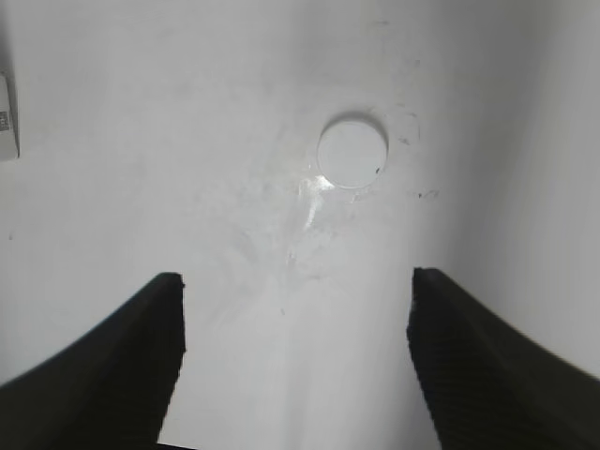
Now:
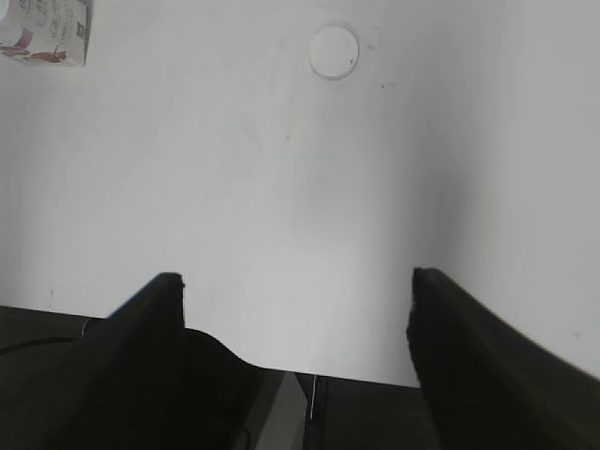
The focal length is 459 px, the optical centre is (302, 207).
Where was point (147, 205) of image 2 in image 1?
hidden
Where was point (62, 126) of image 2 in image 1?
[8, 233]
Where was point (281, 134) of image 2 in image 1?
[282, 252]
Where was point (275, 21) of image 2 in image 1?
[265, 106]
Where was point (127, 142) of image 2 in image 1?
[91, 254]
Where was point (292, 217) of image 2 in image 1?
[301, 346]
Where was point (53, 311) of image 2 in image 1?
hidden
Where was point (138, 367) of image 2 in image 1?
on the gripper
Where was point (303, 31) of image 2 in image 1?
[305, 121]
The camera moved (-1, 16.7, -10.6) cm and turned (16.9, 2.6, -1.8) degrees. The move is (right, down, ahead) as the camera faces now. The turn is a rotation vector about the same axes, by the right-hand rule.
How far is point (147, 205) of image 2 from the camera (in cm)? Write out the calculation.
In image 1: hidden, so can't triangulate
Depth ≈ 38.2 cm
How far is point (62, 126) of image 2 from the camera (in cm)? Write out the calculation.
In image 1: (8, 233)
Lens distortion: small
Without the rotation = (8, 233) rotated by (-16.9, -2.6, 1.8) degrees = (-45, 368)
Disparity in y = 368 - 126 = 242 px
Pixels from centre = 368 - 207 = 161 px
Depth = (focal length * move down - pixels from centre * move ahead) / disparity = (459 * 16.7 - 161 * (-10.6)) / 242 = (7665.3 - (-1706.6)) / 242 = 9371.9 / 242 = 38.7 cm
